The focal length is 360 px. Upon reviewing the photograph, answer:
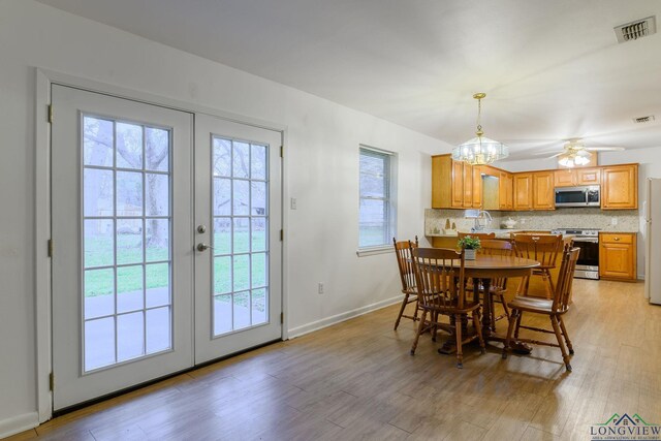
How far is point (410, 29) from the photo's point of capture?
2.46m

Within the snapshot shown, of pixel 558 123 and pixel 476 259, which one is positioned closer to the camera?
pixel 476 259

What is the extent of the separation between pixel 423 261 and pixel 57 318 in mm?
2632

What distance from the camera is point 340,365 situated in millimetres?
2932

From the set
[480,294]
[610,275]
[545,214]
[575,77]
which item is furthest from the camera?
[545,214]

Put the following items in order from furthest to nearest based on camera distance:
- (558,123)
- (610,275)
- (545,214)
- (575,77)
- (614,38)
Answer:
(545,214), (610,275), (558,123), (575,77), (614,38)

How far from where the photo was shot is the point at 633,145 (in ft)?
20.7

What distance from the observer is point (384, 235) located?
5.05m

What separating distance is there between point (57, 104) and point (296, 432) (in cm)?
240

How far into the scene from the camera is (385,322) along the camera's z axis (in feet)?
13.4

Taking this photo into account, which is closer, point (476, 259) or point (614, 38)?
point (614, 38)

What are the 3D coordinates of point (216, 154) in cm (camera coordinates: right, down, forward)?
(-95, -55, 302)

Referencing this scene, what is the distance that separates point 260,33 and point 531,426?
3006 mm

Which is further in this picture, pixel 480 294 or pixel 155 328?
pixel 480 294

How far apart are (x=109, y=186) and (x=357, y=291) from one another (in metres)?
2.90

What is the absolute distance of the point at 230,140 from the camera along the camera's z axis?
10.2 feet

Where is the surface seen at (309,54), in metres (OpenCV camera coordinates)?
(-0.17, -1.32, 2.88)

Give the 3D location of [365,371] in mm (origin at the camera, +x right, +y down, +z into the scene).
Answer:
(267, 1165, 2809)

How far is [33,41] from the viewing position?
7.02 feet

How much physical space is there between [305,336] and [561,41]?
3.28m

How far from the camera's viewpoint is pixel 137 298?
256cm

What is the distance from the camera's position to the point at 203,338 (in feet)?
9.61

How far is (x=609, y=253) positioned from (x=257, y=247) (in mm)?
6617
